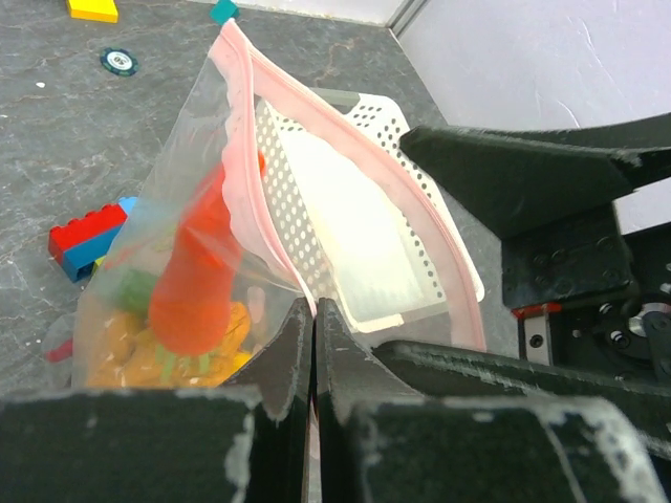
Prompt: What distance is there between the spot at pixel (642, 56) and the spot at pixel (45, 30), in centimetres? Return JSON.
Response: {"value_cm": 75.8}

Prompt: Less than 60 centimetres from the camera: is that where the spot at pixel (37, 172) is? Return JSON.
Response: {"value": true}

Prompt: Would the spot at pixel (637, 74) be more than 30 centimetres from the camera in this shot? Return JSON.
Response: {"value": true}

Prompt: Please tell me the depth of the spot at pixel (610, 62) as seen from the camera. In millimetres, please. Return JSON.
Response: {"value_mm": 667}

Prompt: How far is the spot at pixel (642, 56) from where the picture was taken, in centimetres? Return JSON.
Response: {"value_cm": 63.8}

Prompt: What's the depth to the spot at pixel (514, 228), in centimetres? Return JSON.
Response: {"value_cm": 21.0}

